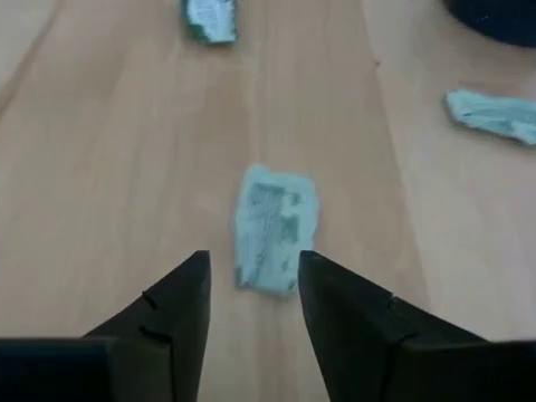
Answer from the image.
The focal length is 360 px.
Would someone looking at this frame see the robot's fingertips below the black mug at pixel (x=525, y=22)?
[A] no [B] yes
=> B
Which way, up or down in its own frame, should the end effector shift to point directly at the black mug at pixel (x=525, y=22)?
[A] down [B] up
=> B
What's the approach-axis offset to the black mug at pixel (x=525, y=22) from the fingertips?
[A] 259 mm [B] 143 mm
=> B
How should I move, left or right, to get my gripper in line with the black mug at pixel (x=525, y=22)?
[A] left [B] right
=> B
